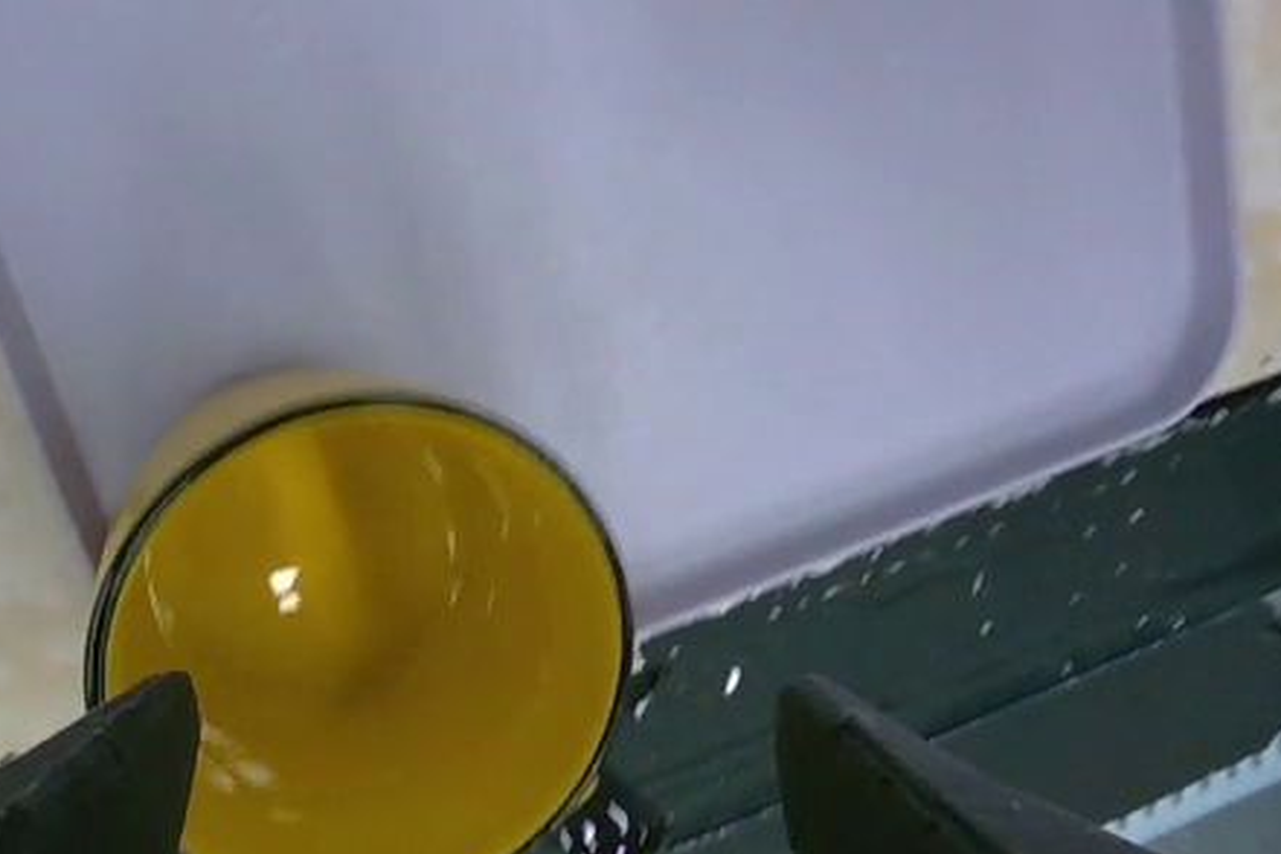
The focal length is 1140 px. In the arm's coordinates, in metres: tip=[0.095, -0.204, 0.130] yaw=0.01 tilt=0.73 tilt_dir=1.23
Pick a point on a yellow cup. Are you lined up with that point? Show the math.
Yellow cup: at (384, 585)
Spot straight below the gripper: (346, 551)
Offset right in the picture ≈ 0.009 m
Offset up in the picture ≈ -0.009 m
Picture right, in the arm's axes = (cos(yaw), sin(yaw)) = (cos(0.01), sin(0.01)) = (1.000, 0.010)
Picture up, in the arm's axes = (-sin(yaw), cos(yaw)) = (-0.010, 1.000)
Move = offset right * picture right + offset up * picture up = 0.009 * (1.000, 0.010) + (-0.009) * (-0.010, 1.000) = (0.009, -0.009) m
New position = tip + move = (0.095, -0.204) + (0.009, -0.009) = (0.104, -0.213) m
Distance to move = sqrt(0.009^2 + (-0.009)^2) = 0.013 m
Lined up (within 0.02 m)? 0.013 < 0.02, so yes
